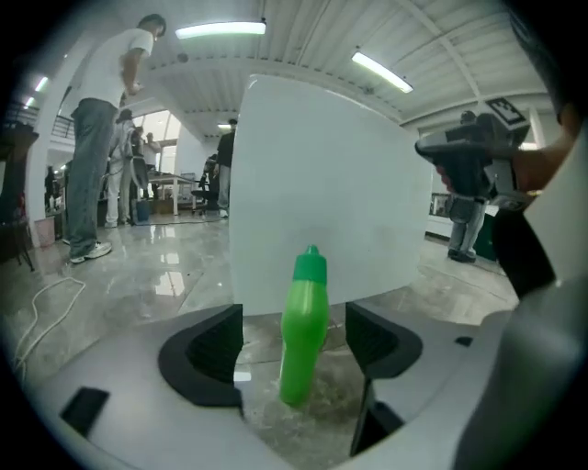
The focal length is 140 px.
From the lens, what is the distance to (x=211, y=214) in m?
2.461

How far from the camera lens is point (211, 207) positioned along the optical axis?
2.535 meters

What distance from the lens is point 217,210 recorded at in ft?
8.502

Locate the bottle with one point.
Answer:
[305, 320]

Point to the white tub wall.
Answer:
(321, 184)
